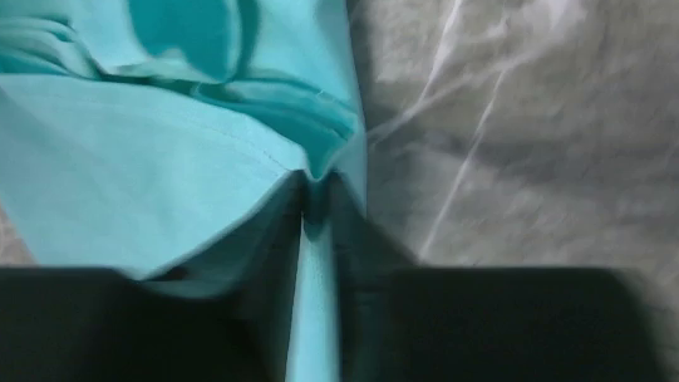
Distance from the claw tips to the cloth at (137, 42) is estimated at 3.5 in.
